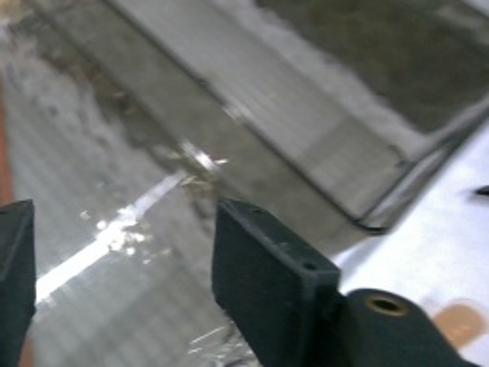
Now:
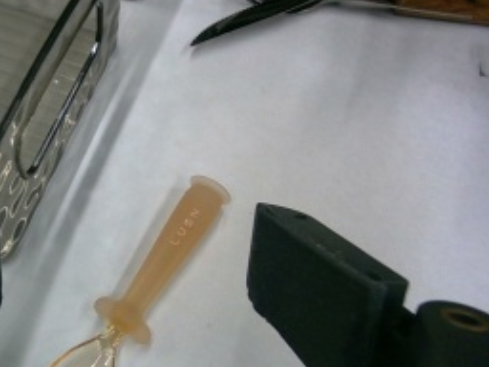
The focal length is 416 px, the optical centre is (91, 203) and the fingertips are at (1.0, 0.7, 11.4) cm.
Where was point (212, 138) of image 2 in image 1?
[471, 275]
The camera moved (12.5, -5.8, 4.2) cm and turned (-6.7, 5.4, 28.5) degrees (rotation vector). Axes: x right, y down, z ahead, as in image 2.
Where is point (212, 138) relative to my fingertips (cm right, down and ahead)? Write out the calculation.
Match in image 1: (471, 275)
Lens distortion: small
With the camera's turn undone = (471, 275) rotated by (6.7, -5.4, -28.5) degrees = (388, 56)
Parallax in x = 388 - 212 = 176 px
Pixels from centre = 388 - 91 = 297 px
Depth = (focal length × move right - pixels from centre × move ahead) / parallax = (416 × 12.5 - 297 × 4.2) / 176 = (5200 - 1247.4) / 176 = 3952.6 / 176 = 22.5 cm
Right of the camera = (x - centre x) × depth / focal length = (212 - 91) × 22.5 / 416 = 6.5 cm
Down from the camera = (y - centre y) × depth / focal length = (138 - 203) × 22.5 / 416 = -3.5 cm
From the fingertips = (right, down, depth) - fingertips = (6.5, -3.5, 22.5) - (1.0, 0.7, 11.4) = (5.5, -4.2, 11.1) cm
If I closed now, would that point be between the fingertips? no
